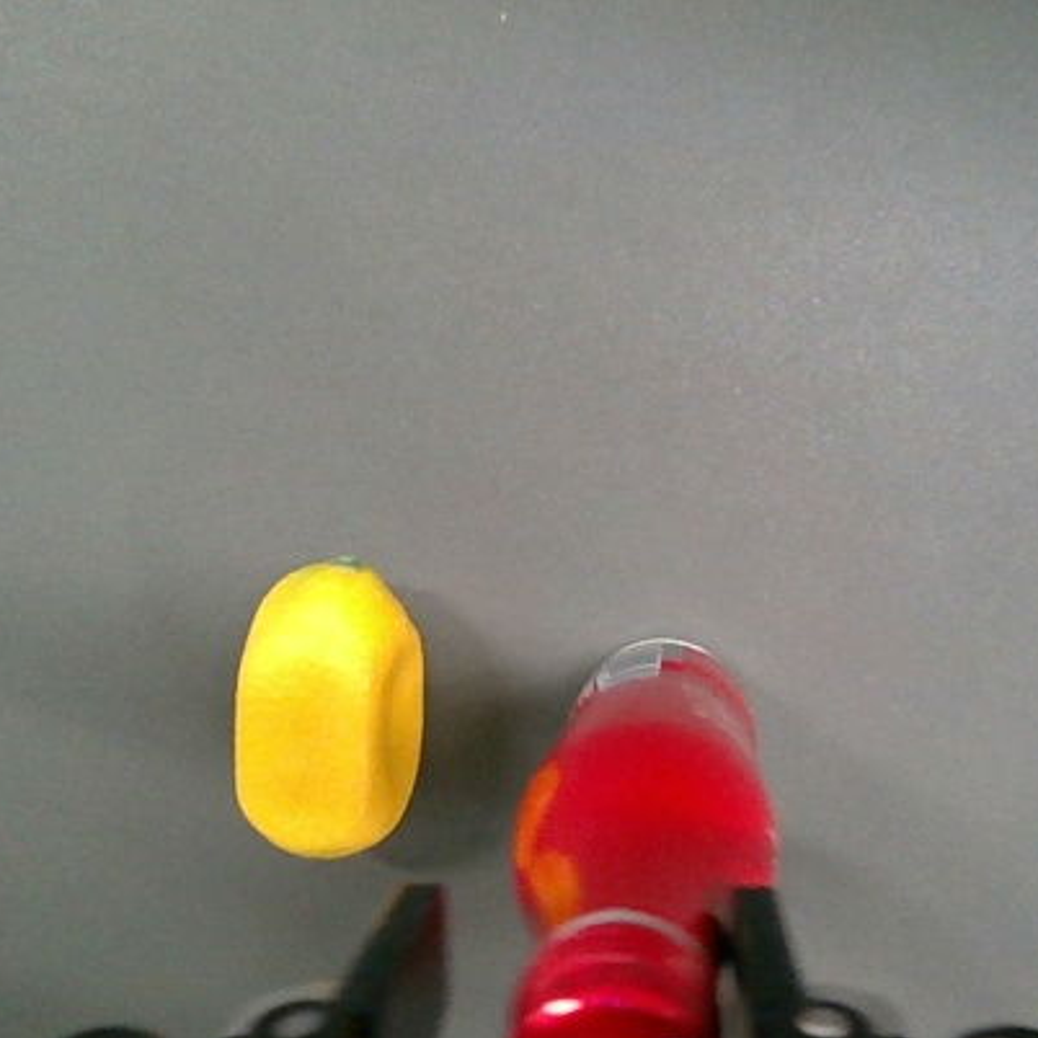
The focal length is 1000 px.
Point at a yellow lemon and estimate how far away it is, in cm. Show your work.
Location: (329, 690)
Edge pixels: (329, 564), (329, 855)
Apparent size = 855 - 564 = 291 px
True size ≈ 7.5 cm
Depth = focal length × true size / apparent size = 1000 × 7.5 / 291 = 25.8 cm
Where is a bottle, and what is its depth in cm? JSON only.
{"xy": [646, 819], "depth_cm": 15.9}
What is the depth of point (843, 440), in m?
0.283
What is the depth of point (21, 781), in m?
0.295
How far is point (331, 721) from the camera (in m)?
0.244
